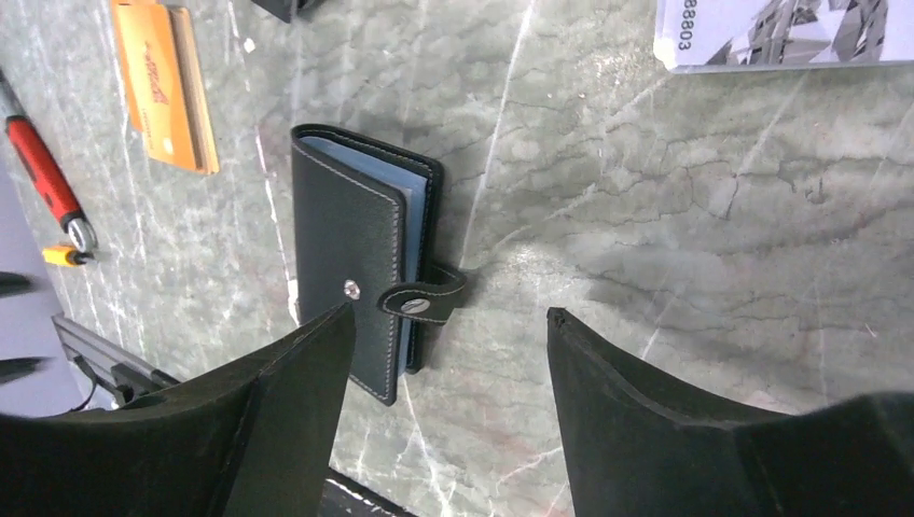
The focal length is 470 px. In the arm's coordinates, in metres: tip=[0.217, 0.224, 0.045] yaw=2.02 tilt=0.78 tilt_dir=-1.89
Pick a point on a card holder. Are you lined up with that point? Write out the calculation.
Card holder: at (367, 185)
Going straight down, the gripper lands at: (508, 277)
Offset right in the picture ≈ -0.043 m
Offset up in the picture ≈ 0.035 m
Picture right, in the arm's axes = (cos(yaw), sin(yaw)) = (cos(2.02), sin(2.02)) = (-0.434, 0.901)
Picture up, in the arm's axes = (-sin(yaw), cos(yaw)) = (-0.901, -0.434)
Move = offset right × picture right + offset up × picture up = -0.043 × (-0.434, 0.901) + 0.035 × (-0.901, -0.434) = (-0.013, -0.054) m
Target = tip + move = (0.217, 0.224) + (-0.013, -0.054) = (0.204, 0.170) m
Length of the move = √((-0.013)² + (-0.054)²) = 0.056 m
Lined up (within 0.02 m)? 0.056 ≥ 0.02, so no
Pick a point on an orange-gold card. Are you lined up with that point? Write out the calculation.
Orange-gold card: at (147, 47)
Going straight down, the gripper lands at: (508, 277)
Offset right in the picture ≈ -0.224 m
Offset up in the picture ≈ 0.089 m
Picture right, in the arm's axes = (cos(yaw), sin(yaw)) = (cos(2.02), sin(2.02)) = (-0.434, 0.901)
Picture up, in the arm's axes = (-sin(yaw), cos(yaw)) = (-0.901, -0.434)
Move = offset right × picture right + offset up × picture up = -0.224 × (-0.434, 0.901) + 0.089 × (-0.901, -0.434) = (0.017, -0.240) m
Target = tip + move = (0.217, 0.224) + (0.017, -0.240) = (0.234, -0.016) m
Length of the move = √(0.017² + (-0.240)²) = 0.241 m
Lined up (within 0.02 m)? 0.241 ≥ 0.02, so no
